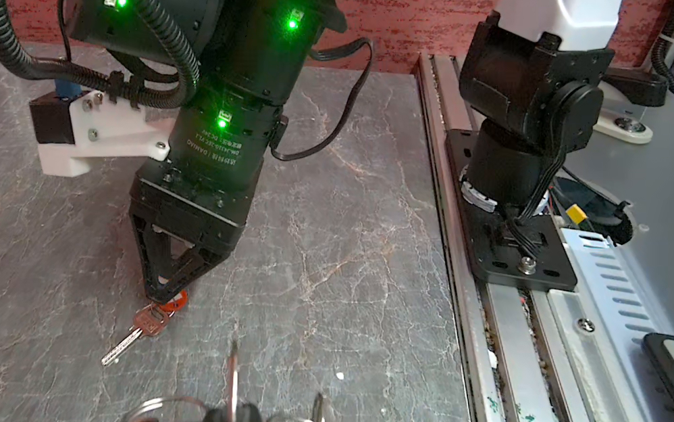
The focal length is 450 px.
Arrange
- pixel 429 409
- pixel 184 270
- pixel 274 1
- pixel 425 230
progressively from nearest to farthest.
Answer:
pixel 274 1, pixel 184 270, pixel 429 409, pixel 425 230

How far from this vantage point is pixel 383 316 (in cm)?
35.2

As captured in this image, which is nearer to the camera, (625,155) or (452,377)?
(452,377)

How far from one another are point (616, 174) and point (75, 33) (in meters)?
0.511

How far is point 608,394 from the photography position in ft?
1.097

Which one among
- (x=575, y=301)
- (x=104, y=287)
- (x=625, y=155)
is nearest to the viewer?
(x=104, y=287)

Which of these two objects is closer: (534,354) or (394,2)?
(534,354)

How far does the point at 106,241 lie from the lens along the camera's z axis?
36.1cm

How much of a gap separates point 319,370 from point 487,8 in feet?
1.776

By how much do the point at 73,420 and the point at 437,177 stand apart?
1.224 feet

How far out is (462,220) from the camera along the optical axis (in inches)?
16.93

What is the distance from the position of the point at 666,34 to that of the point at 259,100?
0.645 meters

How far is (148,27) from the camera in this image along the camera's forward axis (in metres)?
0.176

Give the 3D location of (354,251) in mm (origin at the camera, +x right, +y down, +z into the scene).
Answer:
(10, 30, 395)

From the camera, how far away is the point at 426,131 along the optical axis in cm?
55.0

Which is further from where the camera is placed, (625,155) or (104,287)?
(625,155)

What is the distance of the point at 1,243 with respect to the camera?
1.119 feet

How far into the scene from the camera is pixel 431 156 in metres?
0.513

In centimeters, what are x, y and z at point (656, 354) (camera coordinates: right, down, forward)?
(18.7, 8.0, 34.1)

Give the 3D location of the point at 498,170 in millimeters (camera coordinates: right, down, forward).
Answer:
(124, -33, 408)

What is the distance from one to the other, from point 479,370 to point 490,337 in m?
0.034

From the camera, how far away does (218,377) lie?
0.295 metres

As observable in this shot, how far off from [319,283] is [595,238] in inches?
9.40
